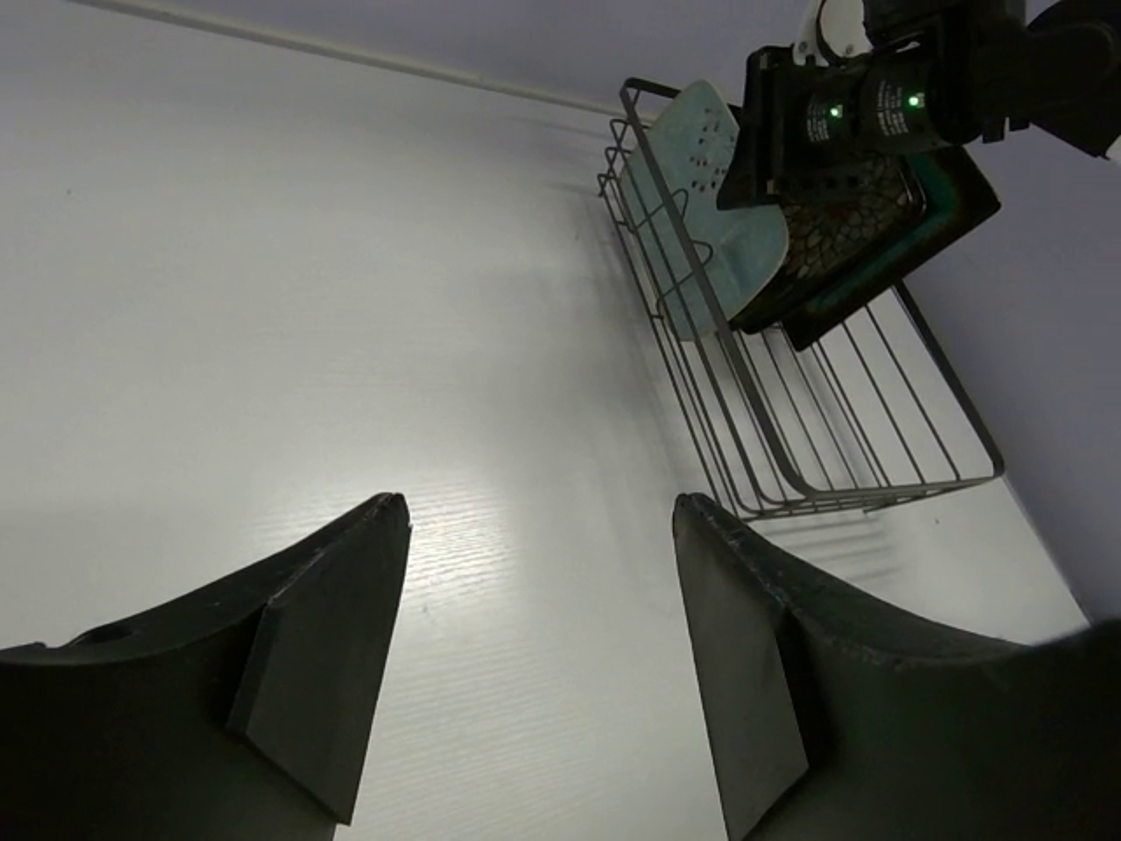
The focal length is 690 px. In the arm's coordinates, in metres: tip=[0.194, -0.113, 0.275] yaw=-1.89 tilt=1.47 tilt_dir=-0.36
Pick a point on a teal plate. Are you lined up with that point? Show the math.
Teal plate: pixel (741, 244)
Spot straight below the gripper: (345, 718)
Offset right in the picture ≈ 0.227 m
Offset up in the picture ≈ 0.343 m
Picture right, in the arm's axes = (cos(yaw), sin(yaw)) = (cos(-1.89), sin(-1.89)) = (-0.314, -0.949)
Picture up, in the arm's axes = (-sin(yaw), cos(yaw)) = (0.949, -0.314)
Move = offset right × picture right + offset up × picture up = 0.227 × (-0.314, -0.949) + 0.343 × (0.949, -0.314) = (0.254, -0.323) m
Goal = tip + move = (0.194, -0.113) + (0.254, -0.323) = (0.448, -0.436) m
Length of the move = √(0.254² + (-0.323)²) = 0.411 m
Lined up (within 0.02 m)? 0.411 ≥ 0.02, so no
